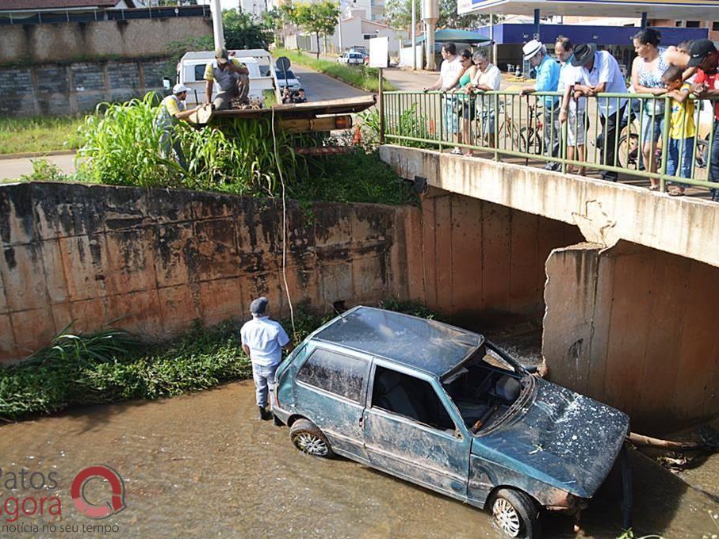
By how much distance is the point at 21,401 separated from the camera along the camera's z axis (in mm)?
7521

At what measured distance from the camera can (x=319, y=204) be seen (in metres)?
9.27

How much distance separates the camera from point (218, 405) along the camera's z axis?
780 cm

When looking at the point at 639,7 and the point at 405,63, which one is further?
the point at 405,63

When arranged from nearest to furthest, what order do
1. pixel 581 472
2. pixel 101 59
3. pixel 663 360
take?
pixel 581 472 < pixel 663 360 < pixel 101 59

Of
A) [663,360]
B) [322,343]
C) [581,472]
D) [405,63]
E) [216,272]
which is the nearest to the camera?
[581,472]

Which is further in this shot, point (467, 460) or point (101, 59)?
point (101, 59)

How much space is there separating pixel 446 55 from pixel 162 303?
5705 millimetres

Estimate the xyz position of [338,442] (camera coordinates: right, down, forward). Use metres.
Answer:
(-0.21, 1.75, 6.14)

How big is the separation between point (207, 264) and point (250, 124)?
2.19 meters

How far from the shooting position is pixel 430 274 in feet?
33.1

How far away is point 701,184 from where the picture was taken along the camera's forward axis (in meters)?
5.17

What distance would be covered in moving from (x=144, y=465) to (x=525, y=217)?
7142 mm

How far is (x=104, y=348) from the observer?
826 centimetres

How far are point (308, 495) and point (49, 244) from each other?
4.86 m

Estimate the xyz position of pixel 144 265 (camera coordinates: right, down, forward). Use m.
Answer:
(-2.99, -0.06, 8.55)

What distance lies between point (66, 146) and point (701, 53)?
30.3 feet

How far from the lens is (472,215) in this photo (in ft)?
33.3

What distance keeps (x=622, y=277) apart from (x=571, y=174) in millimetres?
1298

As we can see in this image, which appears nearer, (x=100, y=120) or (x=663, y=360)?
(x=663, y=360)

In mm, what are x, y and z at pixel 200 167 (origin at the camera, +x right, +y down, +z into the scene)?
(-2385, -1526, 9171)

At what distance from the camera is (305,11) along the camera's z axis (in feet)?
143

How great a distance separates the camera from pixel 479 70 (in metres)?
8.86
